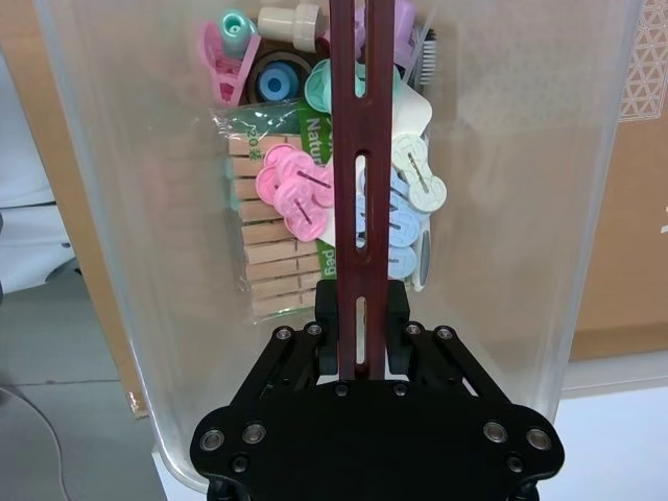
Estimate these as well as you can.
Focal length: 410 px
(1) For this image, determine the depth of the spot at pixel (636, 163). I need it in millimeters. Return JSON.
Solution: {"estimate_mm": 321}
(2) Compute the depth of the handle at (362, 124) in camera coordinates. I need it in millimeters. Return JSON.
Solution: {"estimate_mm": 140}
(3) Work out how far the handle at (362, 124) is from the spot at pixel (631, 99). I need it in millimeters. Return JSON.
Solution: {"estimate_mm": 276}
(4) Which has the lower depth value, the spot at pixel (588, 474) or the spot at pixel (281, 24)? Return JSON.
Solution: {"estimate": "spot at pixel (281, 24)"}
